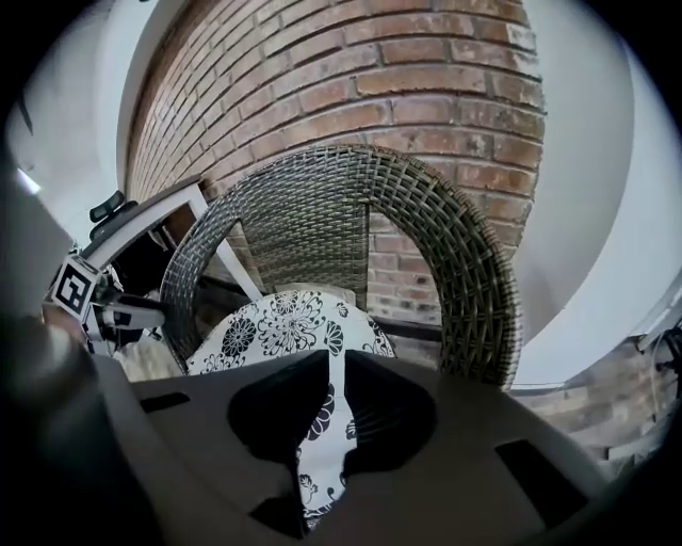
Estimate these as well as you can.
Tell me how far into the scene the point at (471,367) sits, measured from the camera. (in m) Answer in JSON. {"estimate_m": 0.097}
How far from the camera would you say the point at (423,221) is? (in m) Answer in JSON. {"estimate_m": 0.159}
I need to know which of the point at (458,274) and the point at (296,273) is farther from the camera. Answer in JSON. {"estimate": "point at (296,273)"}
Distance from camera to the point at (355,249): does it exceed 0.14 meters? Answer in JSON. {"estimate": true}
